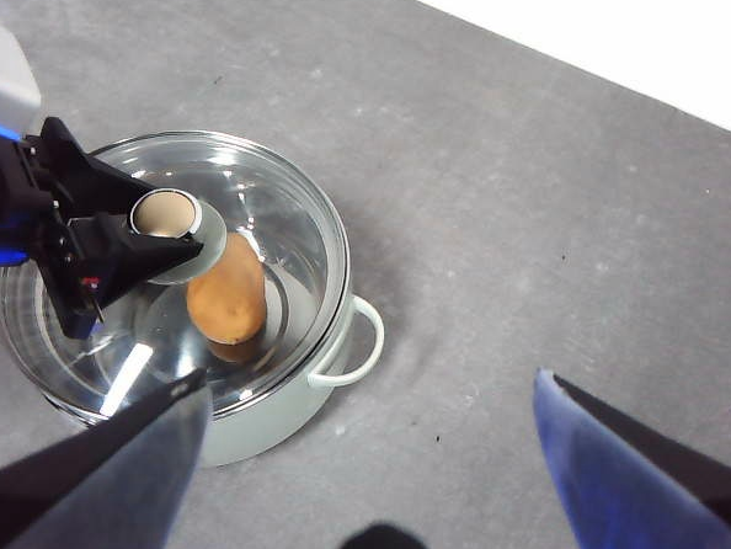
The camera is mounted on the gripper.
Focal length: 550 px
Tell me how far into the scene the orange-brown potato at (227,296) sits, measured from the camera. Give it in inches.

16.9 inches

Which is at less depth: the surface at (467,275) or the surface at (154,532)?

the surface at (154,532)

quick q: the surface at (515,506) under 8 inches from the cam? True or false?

false

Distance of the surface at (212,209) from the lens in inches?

15.1 inches

